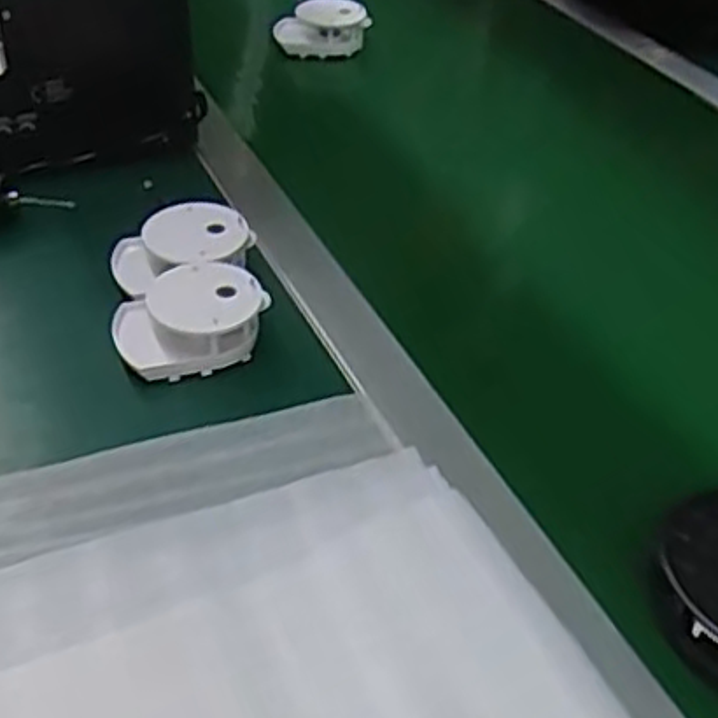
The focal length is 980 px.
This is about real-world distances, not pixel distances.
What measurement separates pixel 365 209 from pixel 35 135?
91.1 cm

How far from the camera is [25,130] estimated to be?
0.66m

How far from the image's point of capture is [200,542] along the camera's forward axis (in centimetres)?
44.9

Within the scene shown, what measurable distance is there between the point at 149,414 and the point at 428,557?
17.1 cm

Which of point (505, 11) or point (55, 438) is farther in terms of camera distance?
point (505, 11)

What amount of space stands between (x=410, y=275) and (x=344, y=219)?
0.14 m

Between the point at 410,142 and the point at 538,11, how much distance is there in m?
0.27

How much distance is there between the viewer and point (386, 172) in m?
1.50

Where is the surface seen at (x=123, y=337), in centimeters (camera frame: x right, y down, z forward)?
(-13.3, -1.2, 54.9)

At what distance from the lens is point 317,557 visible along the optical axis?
0.44 metres

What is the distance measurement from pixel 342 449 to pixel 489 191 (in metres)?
1.06

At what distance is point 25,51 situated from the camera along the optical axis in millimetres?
639

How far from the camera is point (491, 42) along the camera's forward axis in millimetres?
1290

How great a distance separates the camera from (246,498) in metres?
0.47

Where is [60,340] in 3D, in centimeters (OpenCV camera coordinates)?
(-16.9, -1.0, 54.8)

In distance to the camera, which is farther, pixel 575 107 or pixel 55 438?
pixel 575 107

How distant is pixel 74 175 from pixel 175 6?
143mm

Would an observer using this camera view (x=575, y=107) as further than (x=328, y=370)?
Yes

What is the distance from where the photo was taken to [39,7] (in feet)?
2.06

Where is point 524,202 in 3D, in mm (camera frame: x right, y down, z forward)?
(253, -241, 1513)

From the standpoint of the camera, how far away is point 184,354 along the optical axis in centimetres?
53.5

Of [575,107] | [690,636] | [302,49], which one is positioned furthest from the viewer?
[575,107]

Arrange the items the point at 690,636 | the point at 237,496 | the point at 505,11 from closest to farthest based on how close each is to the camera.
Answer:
the point at 690,636, the point at 237,496, the point at 505,11
